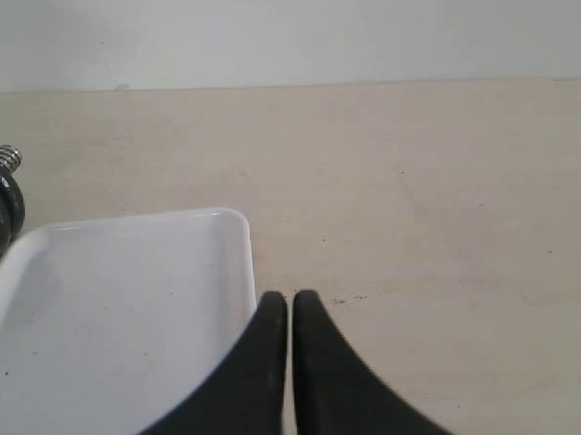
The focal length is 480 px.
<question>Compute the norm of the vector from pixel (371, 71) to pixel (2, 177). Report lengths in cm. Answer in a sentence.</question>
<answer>Pixel (371, 71) and pixel (2, 177) are 46.1 cm apart.</answer>
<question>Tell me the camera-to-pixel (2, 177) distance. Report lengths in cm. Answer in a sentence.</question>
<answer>In camera coordinates, pixel (2, 177) has a depth of 37.3 cm.</answer>
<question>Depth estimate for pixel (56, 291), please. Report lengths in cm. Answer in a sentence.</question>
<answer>Measured from the camera, pixel (56, 291) is 36.8 cm away.</answer>
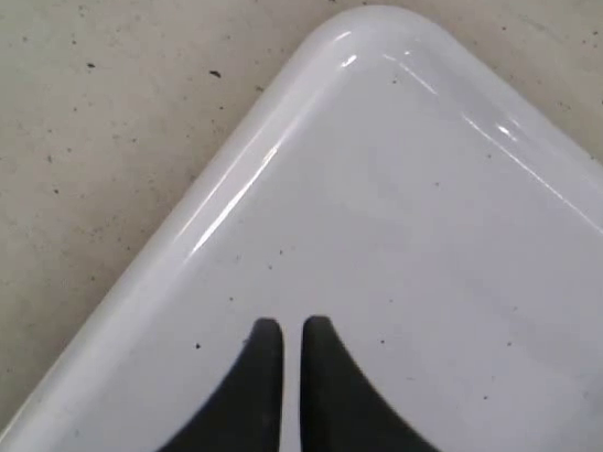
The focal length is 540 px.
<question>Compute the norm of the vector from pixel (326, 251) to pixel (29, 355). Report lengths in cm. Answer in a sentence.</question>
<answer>Pixel (326, 251) and pixel (29, 355) are 11.7 cm apart.</answer>
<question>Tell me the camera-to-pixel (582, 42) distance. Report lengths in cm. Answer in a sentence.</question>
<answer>In camera coordinates, pixel (582, 42) has a depth of 18.9 cm.</answer>
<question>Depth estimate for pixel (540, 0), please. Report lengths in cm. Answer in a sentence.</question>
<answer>Measured from the camera, pixel (540, 0) is 18.7 cm away.</answer>
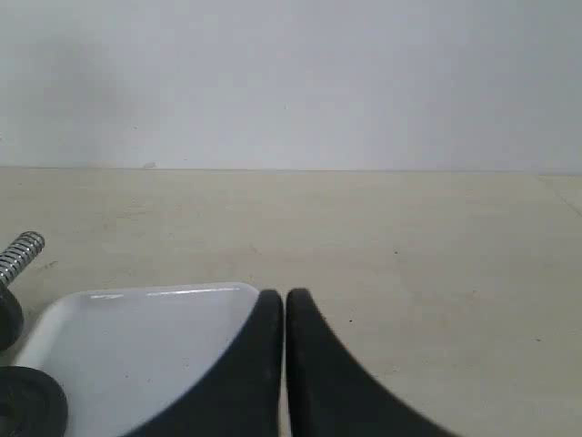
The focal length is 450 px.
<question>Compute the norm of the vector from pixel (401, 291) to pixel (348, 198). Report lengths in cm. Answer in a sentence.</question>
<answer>Pixel (401, 291) and pixel (348, 198) are 19.4 cm apart.</answer>
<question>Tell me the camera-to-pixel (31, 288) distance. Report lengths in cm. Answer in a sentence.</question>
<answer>In camera coordinates, pixel (31, 288) has a depth of 44.3 cm.</answer>
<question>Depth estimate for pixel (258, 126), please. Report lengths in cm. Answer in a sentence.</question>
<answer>Measured from the camera, pixel (258, 126) is 64.1 cm away.</answer>
